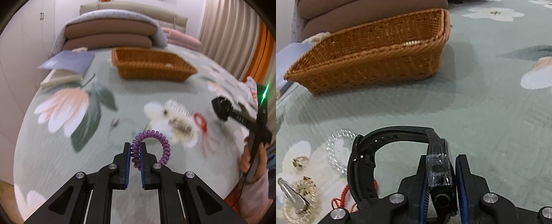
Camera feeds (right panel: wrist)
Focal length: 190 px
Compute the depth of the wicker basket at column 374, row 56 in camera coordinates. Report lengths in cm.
23.1 cm
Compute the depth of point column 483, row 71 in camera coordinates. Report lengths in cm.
26.3 cm
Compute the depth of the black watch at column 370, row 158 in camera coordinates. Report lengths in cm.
12.6 cm
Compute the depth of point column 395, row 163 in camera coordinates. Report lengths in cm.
18.1 cm
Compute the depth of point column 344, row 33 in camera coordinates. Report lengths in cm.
39.9 cm
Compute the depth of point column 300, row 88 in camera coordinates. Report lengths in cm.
38.1 cm
